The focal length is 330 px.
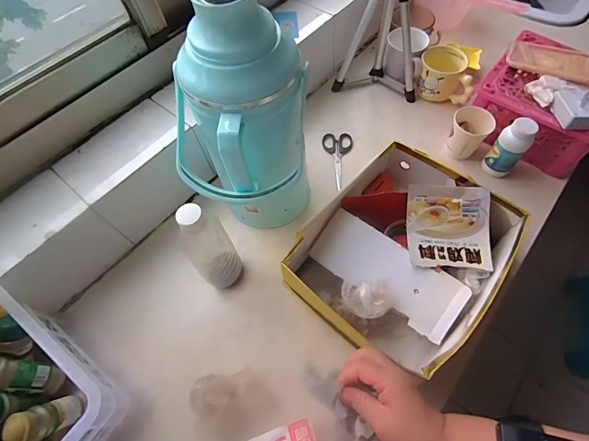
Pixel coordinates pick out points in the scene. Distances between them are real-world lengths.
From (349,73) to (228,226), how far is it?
494 mm

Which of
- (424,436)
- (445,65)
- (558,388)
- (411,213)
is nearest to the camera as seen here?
(424,436)

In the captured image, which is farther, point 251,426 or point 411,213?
point 411,213

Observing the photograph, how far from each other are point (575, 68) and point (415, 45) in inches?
12.10

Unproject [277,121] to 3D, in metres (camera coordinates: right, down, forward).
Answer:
(-0.022, -0.129, 0.425)

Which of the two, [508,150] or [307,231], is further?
[508,150]

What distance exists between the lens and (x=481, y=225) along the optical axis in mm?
499

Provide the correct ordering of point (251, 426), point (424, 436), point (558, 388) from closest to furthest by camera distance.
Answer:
point (424, 436) < point (251, 426) < point (558, 388)

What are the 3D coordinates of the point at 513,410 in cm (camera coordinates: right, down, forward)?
(71.1, 61.7, 107.1)

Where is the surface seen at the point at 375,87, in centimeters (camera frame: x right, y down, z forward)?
(19.4, -31.9, 78.1)

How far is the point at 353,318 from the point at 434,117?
494mm

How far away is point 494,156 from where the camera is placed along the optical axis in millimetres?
603

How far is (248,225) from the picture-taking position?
616mm

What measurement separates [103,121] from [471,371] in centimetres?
129.8

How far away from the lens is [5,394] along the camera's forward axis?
404 mm

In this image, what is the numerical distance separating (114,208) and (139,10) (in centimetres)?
32.1

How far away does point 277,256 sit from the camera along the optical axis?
1.948 ft

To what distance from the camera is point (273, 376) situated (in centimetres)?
49.7

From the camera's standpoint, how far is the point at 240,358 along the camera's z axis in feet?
1.665

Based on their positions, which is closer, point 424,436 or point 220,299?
point 424,436

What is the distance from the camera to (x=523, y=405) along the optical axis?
1069 millimetres

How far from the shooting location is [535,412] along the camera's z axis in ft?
3.441

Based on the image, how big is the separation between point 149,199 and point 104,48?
258mm
